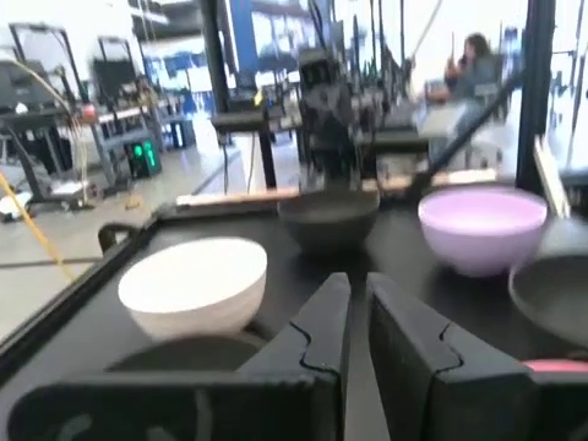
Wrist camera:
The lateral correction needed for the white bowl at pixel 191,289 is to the left.
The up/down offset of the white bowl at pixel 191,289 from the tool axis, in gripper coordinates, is 166 millimeters down.
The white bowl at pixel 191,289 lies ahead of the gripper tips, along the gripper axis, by 296 millimeters.
